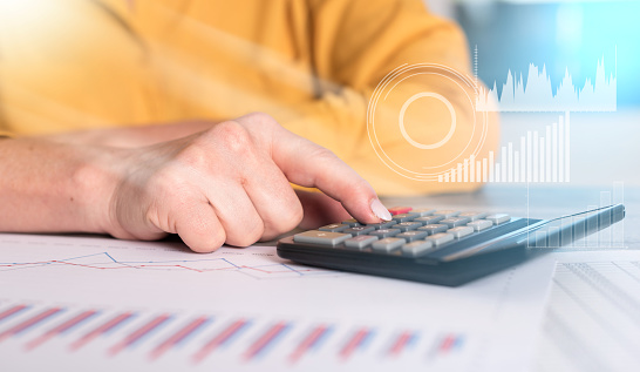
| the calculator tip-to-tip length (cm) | 18.0 |
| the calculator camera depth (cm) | 47.3 |
